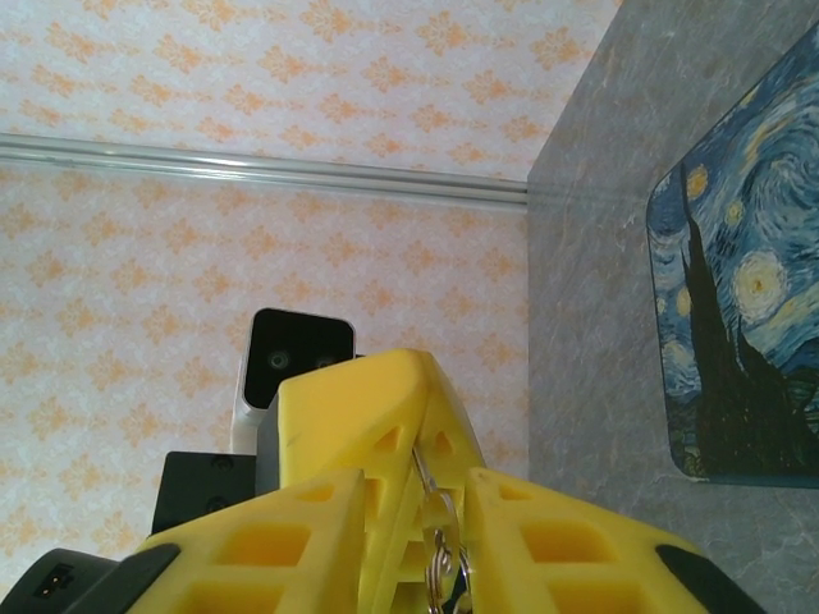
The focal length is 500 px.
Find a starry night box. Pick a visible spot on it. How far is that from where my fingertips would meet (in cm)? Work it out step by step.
Where the fingertips would meet: at (416, 490), depth ≈ 9.3 cm
Starry night box: at (732, 220), depth ≈ 17.4 cm
Ahead = object depth − fingertip depth = 17.4 − 9.3 = 8.1 cm
Right of the fingertips ≈ 11.1 cm
Down from the fingertips ≈ -6.4 cm
Straight-line distance = √(ahead² + right² + down²) = √(8.1² + 11.1² + (-6.4)²) = 15.2 cm
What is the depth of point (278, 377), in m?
0.193
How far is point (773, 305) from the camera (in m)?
0.152
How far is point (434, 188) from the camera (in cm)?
79.7
